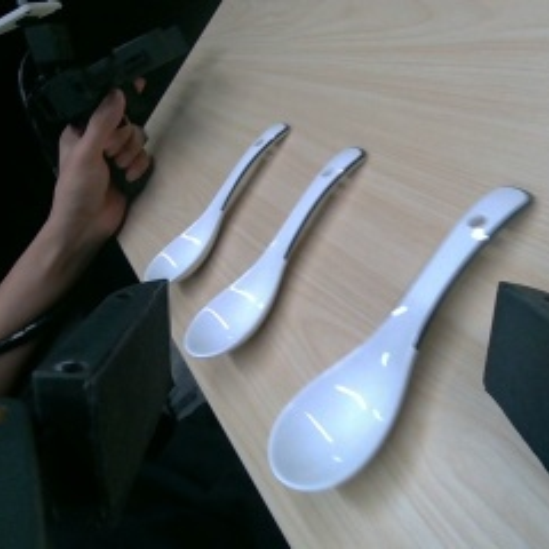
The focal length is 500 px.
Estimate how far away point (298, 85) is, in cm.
33.6
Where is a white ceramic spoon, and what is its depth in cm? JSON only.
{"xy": [181, 257], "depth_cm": 32.0}
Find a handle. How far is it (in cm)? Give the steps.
Position in the image: (504, 200)
Endpoints: (403, 330), (511, 188)
Size in the image = sqrt((511 - 403)^2 + (330 - 188)^2) = 178 px
Real size: about 6.5 cm
Depth = focal length * real size / size in the image = 500 * 6.5 / 178 = 18.3 cm
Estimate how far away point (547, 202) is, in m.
0.172
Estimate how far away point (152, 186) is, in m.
0.459
